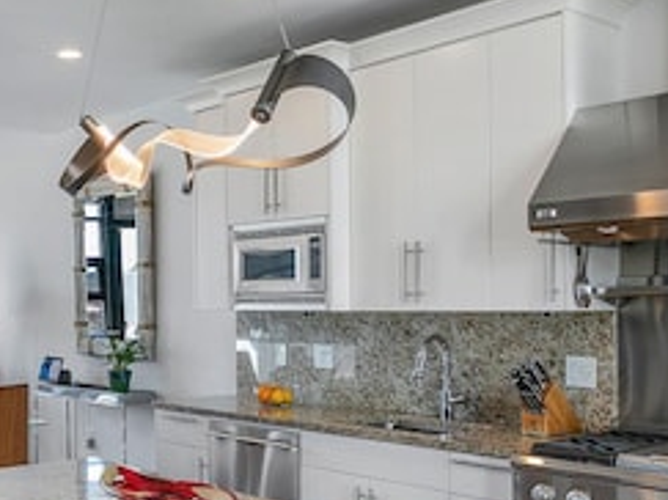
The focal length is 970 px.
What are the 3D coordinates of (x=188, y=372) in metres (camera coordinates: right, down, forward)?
(-0.86, 0.72, 5.66)

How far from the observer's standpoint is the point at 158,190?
594cm

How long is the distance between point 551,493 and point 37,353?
4.88 m

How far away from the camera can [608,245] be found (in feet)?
12.0

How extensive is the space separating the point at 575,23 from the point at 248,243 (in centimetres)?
171

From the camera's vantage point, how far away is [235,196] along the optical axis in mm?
4702

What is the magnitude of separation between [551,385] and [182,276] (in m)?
2.66

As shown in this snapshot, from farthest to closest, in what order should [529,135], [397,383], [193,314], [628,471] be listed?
[193,314], [397,383], [529,135], [628,471]

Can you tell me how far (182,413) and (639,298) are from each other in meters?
2.11

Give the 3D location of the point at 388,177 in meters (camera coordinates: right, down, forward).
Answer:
(0.21, -0.29, 4.14)

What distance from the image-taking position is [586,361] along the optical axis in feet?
12.5

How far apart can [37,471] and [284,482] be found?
1.46 meters

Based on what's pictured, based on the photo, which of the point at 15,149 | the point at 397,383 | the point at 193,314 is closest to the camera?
the point at 397,383

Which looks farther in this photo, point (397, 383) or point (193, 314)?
point (193, 314)

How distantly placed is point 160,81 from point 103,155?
2877 mm

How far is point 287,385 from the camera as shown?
16.3ft

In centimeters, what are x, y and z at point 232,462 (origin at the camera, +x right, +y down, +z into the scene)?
(-46, 96, 431)

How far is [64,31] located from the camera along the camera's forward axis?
4.22 meters

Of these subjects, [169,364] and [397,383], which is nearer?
[397,383]

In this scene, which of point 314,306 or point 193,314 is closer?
point 314,306

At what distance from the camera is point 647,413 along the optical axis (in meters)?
3.67

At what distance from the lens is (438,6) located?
4229mm

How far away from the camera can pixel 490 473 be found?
3.36 m
